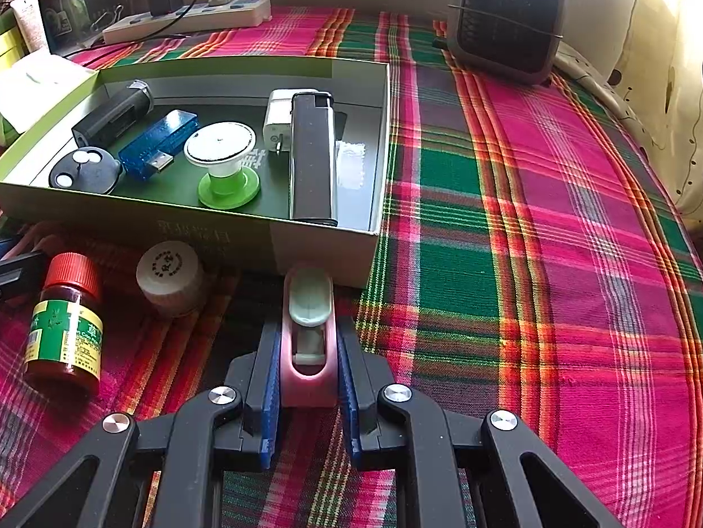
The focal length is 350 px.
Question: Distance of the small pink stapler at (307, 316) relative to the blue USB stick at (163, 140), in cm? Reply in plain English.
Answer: Between the blue USB stick at (163, 140) and the small pink stapler at (307, 316), the distance is 14.4 cm.

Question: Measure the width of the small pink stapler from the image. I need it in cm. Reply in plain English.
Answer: A grasp on the small pink stapler requires a jaw opening of about 1.8 cm.

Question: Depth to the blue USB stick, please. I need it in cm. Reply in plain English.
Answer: From where the picture was taken, the blue USB stick is about 19.0 cm away.

